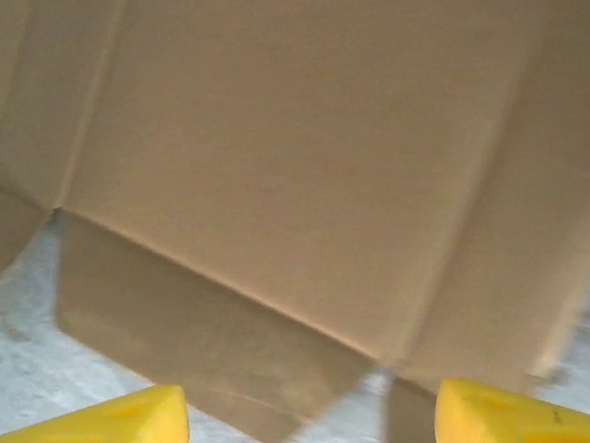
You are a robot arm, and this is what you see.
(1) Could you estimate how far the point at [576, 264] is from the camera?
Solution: about 0.158 m
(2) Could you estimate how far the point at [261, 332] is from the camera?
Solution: about 0.195 m
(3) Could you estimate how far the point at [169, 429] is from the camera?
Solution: about 0.084 m
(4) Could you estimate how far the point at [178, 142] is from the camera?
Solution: about 0.206 m
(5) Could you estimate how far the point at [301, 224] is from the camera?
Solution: about 0.189 m
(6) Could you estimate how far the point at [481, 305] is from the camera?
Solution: about 0.168 m
